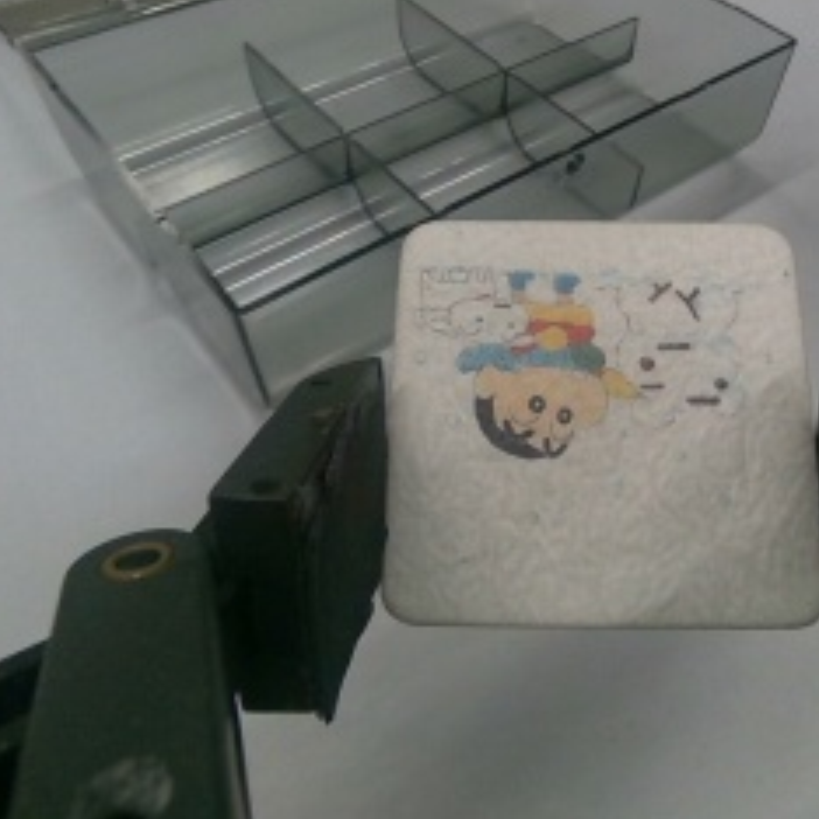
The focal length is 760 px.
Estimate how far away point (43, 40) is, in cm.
20.2
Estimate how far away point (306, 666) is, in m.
0.069
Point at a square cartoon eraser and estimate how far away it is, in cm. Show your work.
Pixel: (603, 484)
Endpoints: (603, 626), (608, 227)
Size in pixels = √((608 - 603)² + (626 - 227)²) = 399 px
Actual size ≈ 5.0 cm
Distance = focal length × actual size / size in pixels = 760 × 5.0 / 399 = 9.5 cm
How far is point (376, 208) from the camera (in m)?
0.220
